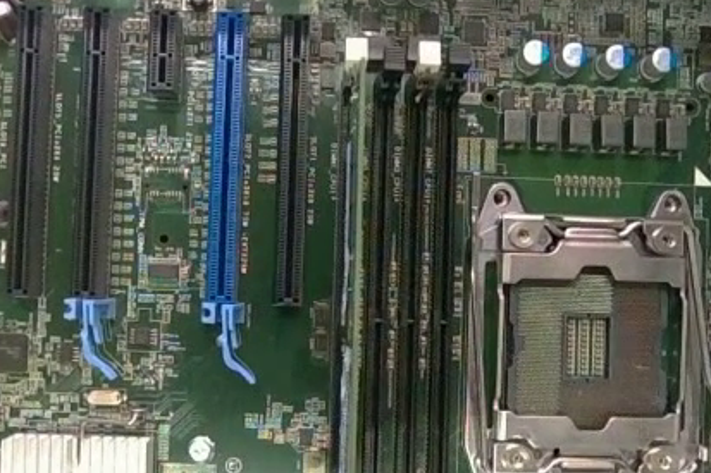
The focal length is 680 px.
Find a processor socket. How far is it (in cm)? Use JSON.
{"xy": [587, 350], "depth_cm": 21.6}
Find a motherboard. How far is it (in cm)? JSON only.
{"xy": [415, 196], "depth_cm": 21.7}
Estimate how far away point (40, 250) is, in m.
0.213
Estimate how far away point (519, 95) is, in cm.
22.0
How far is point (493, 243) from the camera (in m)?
0.217
